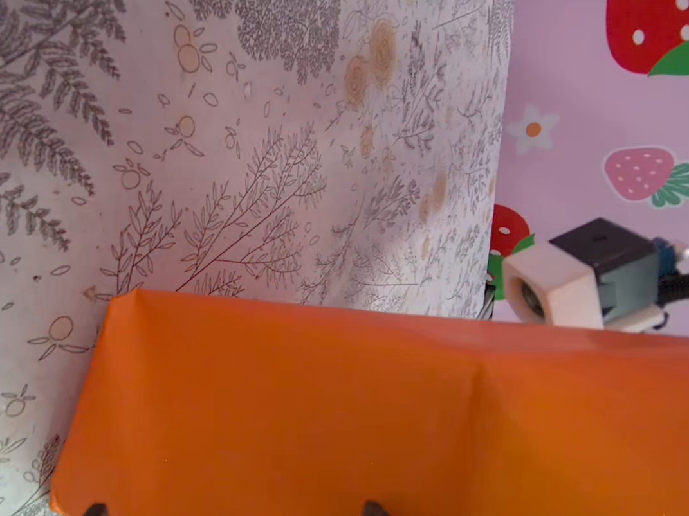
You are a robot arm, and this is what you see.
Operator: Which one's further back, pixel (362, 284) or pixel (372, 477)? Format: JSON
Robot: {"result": "pixel (362, 284)"}
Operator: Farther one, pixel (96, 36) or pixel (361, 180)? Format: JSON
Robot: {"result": "pixel (361, 180)"}
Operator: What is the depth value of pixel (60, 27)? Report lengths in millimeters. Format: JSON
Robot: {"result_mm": 115}
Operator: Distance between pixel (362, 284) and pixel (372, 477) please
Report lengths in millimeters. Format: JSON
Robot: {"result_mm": 225}
